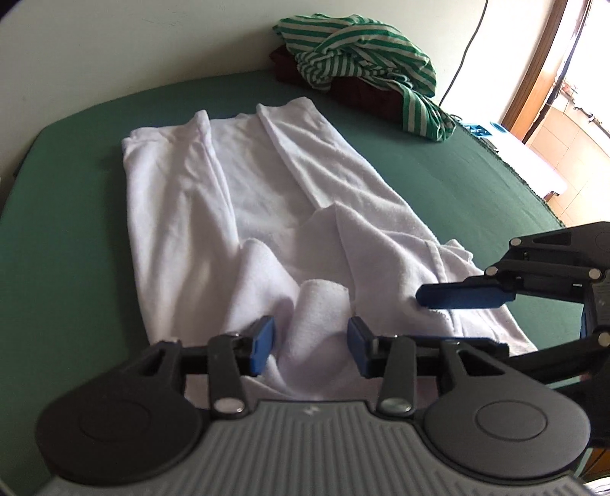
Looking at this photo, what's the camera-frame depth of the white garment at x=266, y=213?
~23.8 cm.
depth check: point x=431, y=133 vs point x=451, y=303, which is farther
Point x=431, y=133.
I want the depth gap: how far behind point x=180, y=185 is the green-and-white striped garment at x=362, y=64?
~14.0 cm.
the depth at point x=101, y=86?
~32.7 cm.
